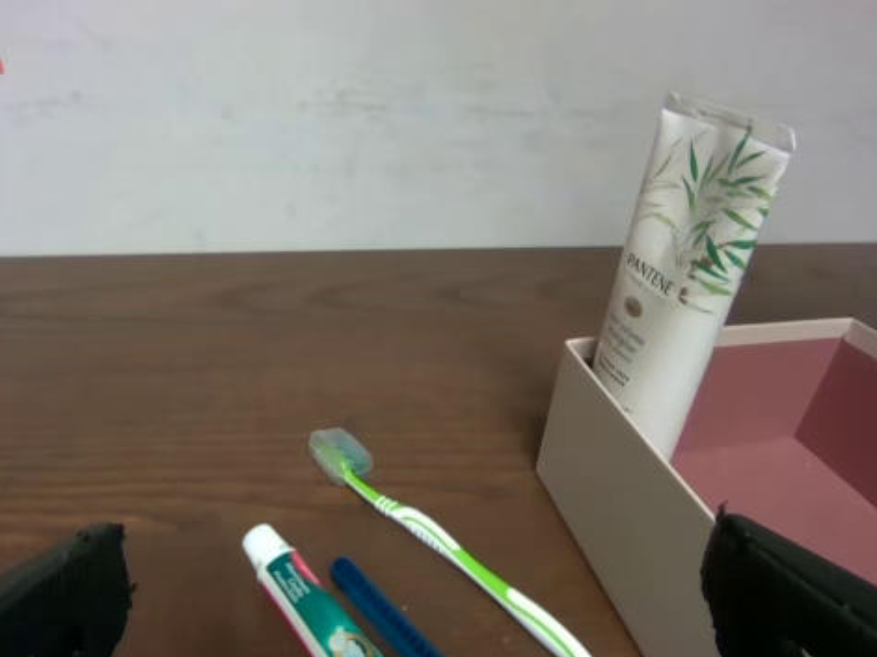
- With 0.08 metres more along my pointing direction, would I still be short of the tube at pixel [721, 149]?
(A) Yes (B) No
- A
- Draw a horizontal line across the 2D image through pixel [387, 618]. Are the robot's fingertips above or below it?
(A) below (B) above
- B
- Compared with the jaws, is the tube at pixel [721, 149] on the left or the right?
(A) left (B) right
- B
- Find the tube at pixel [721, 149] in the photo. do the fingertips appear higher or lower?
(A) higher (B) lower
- B
